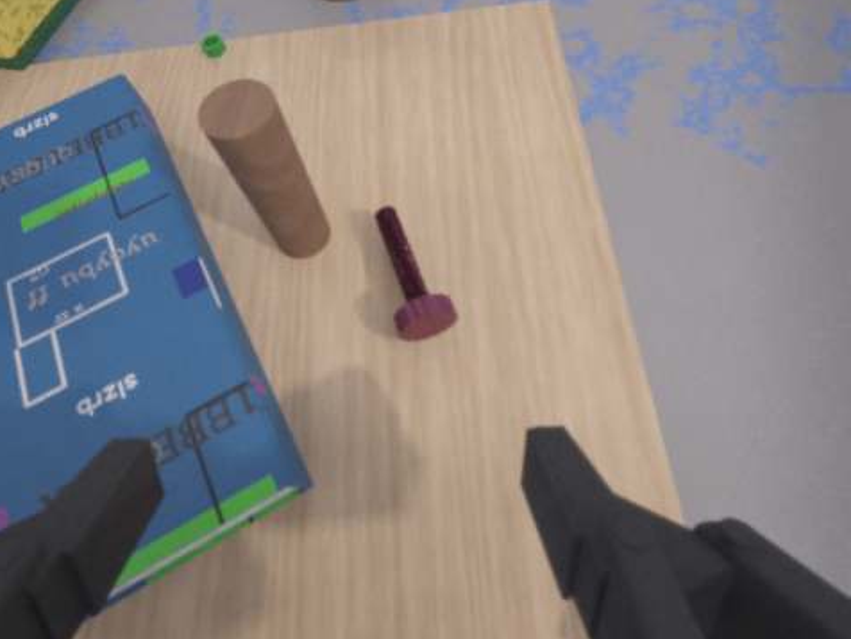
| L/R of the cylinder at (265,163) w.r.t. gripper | left |
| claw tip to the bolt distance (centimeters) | 5.4 |
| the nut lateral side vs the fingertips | left |
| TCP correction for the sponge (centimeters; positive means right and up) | [-16.7, 11.0] |
